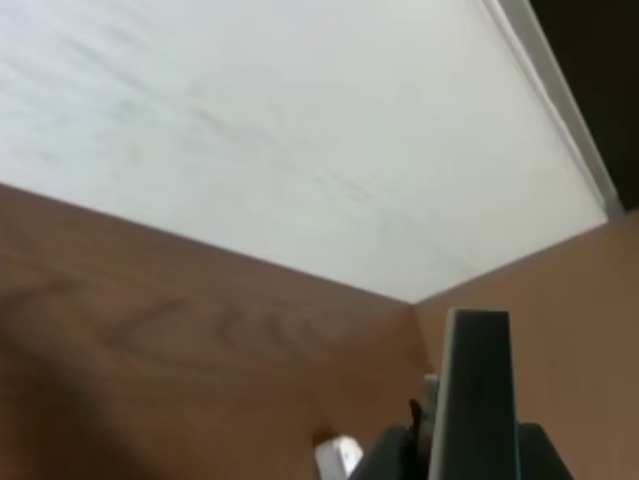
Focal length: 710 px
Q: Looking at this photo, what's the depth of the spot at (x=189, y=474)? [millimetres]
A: 595 millimetres
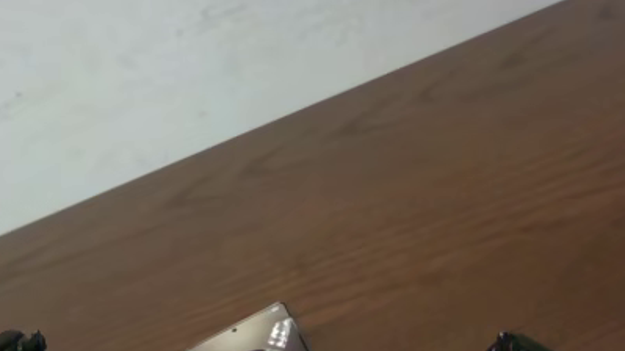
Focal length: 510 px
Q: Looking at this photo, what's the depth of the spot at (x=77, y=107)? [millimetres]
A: 559 millimetres
